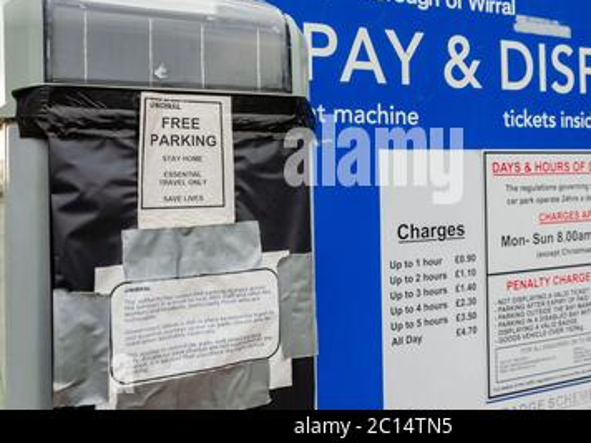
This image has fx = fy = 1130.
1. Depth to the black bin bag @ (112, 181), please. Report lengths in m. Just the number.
1.56
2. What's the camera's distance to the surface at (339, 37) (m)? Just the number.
1.97
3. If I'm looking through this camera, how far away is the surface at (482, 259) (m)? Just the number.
2.12
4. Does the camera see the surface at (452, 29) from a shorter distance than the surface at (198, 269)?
no
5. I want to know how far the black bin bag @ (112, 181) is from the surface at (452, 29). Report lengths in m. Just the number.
0.79
